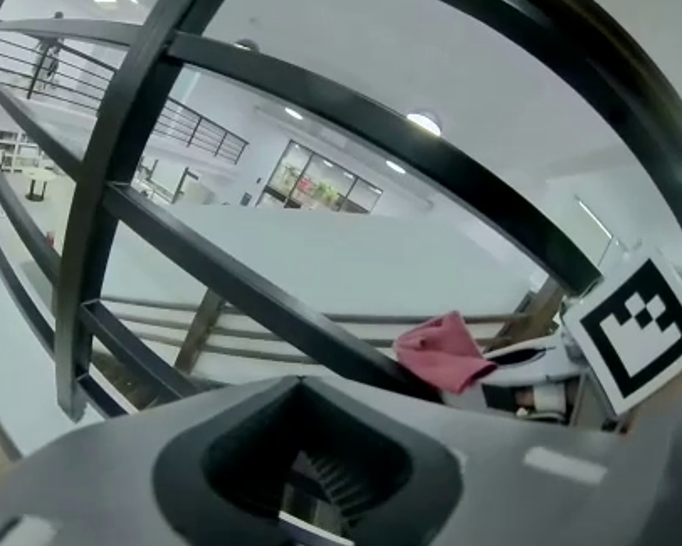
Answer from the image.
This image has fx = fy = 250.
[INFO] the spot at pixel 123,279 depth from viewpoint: 1.821 metres
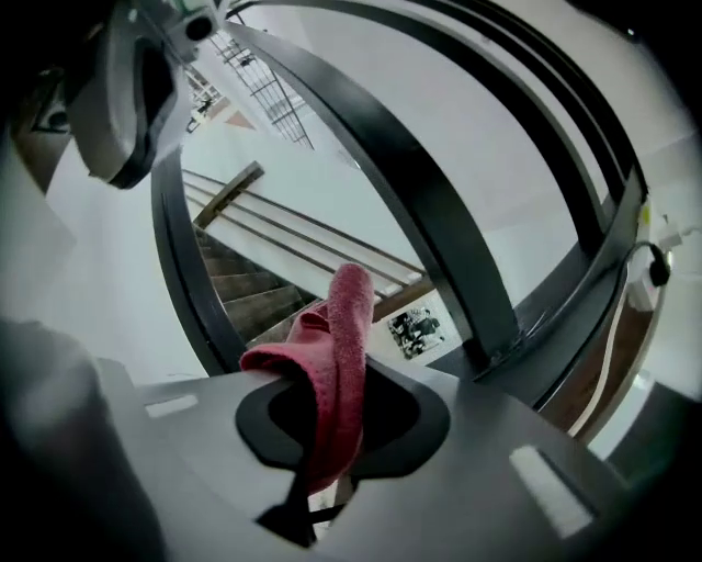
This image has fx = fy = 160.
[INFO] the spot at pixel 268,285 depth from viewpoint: 1.286 metres
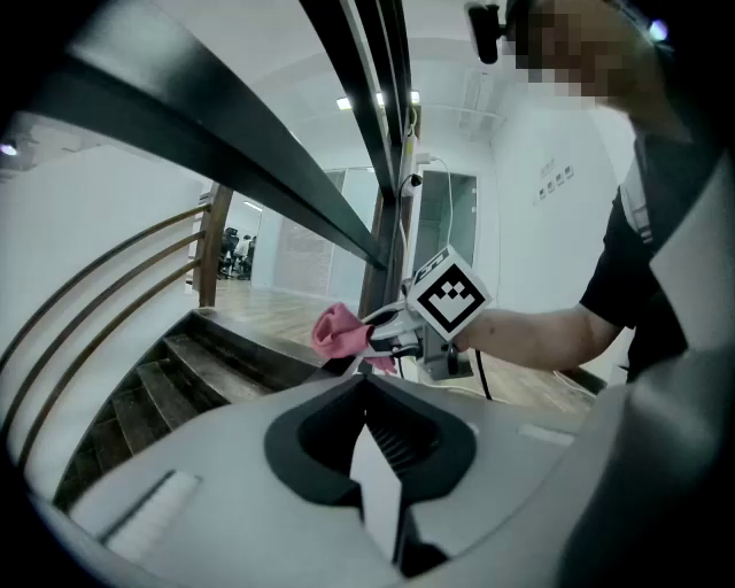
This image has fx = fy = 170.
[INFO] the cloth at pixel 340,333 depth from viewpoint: 0.222 metres
